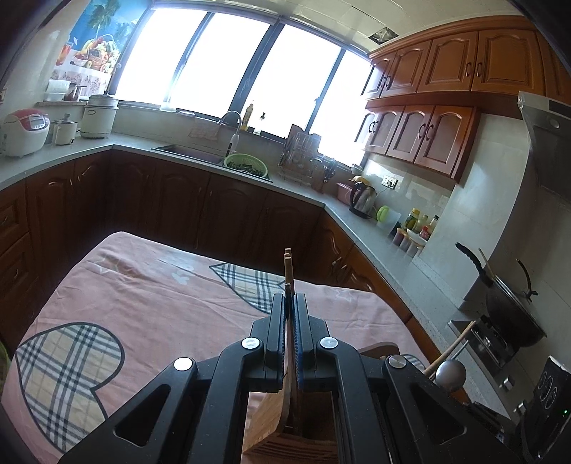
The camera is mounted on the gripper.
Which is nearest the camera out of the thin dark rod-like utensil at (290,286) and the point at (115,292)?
thin dark rod-like utensil at (290,286)
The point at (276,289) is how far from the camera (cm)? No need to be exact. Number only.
48
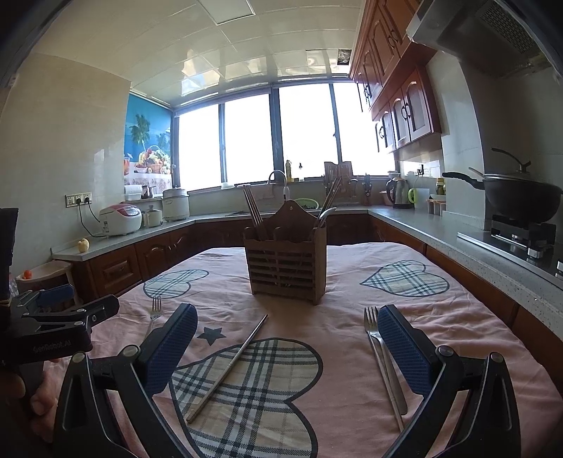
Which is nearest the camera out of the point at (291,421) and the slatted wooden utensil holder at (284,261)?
point at (291,421)
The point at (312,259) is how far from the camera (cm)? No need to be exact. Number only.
37
